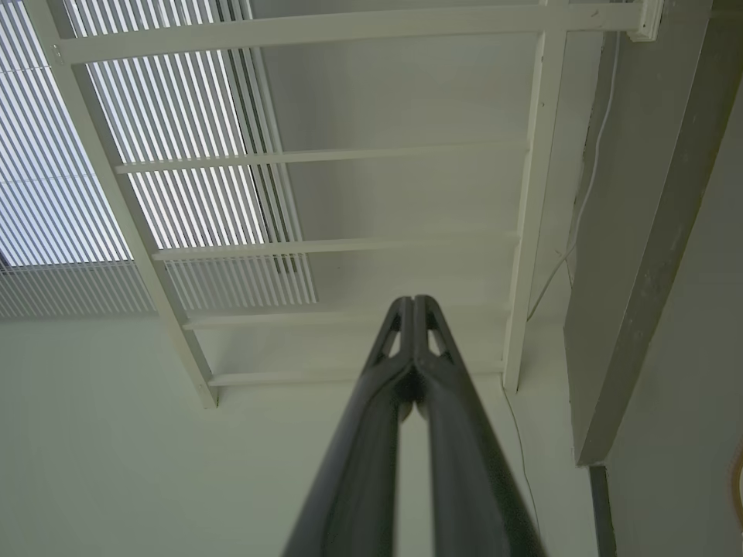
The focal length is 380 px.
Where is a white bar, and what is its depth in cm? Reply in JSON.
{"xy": [551, 45], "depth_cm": 60.6}
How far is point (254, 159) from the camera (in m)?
0.783
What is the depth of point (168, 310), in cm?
91.1
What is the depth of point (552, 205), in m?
0.983
